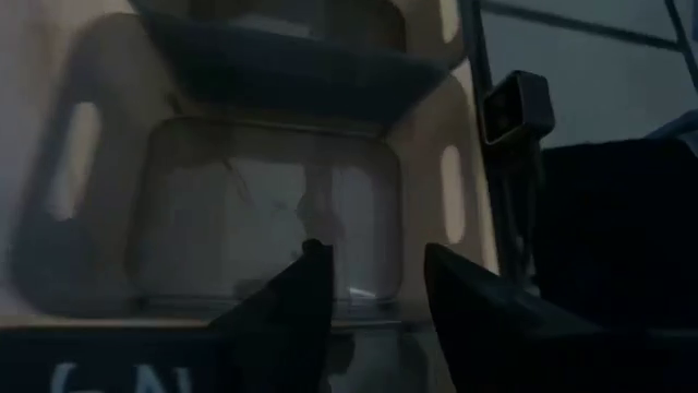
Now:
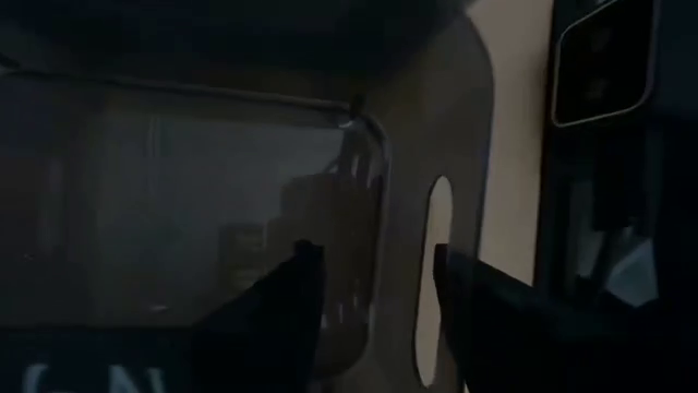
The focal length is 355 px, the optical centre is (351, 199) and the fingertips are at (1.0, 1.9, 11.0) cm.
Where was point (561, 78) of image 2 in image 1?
[485, 119]
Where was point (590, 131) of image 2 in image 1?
[503, 150]
